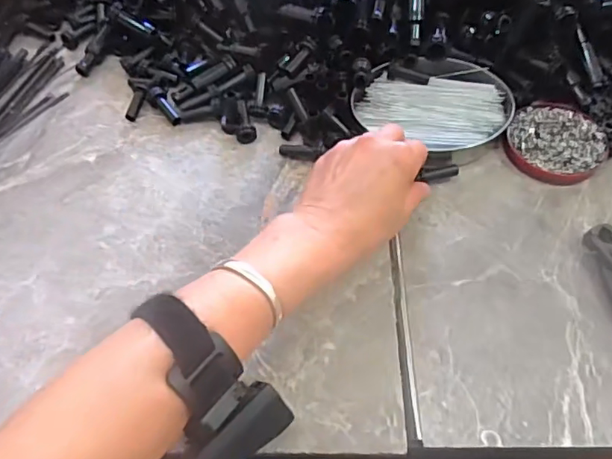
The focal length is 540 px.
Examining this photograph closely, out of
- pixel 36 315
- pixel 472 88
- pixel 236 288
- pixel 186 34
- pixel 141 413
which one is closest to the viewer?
pixel 141 413

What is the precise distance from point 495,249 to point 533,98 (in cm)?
16.3

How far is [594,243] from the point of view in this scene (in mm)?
396

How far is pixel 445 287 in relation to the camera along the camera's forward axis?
39.6cm

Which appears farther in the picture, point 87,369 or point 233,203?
point 233,203

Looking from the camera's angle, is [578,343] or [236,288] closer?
[236,288]

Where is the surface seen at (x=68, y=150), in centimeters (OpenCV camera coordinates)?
(-21.0, -7.0, 47.5)

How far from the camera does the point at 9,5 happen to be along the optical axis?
54.0cm

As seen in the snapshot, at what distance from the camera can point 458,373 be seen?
1.183 ft

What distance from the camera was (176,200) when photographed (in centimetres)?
44.2

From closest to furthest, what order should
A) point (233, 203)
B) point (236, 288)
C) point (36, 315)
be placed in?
point (236, 288) < point (36, 315) < point (233, 203)

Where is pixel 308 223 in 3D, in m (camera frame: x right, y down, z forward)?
(0.002, -0.004, 0.341)

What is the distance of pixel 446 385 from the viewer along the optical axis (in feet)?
1.170

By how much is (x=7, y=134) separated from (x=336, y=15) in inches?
12.23

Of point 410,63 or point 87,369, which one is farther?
point 410,63

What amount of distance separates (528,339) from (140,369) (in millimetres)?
261

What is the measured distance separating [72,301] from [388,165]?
249mm

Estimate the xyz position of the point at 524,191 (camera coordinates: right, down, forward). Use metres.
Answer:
(0.180, -0.032, 0.442)

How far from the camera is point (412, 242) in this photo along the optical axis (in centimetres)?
41.7

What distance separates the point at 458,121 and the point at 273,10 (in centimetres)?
20.0

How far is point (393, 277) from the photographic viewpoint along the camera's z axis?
0.403m

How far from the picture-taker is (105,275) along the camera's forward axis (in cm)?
40.5

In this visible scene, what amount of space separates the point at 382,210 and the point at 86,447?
21.4cm
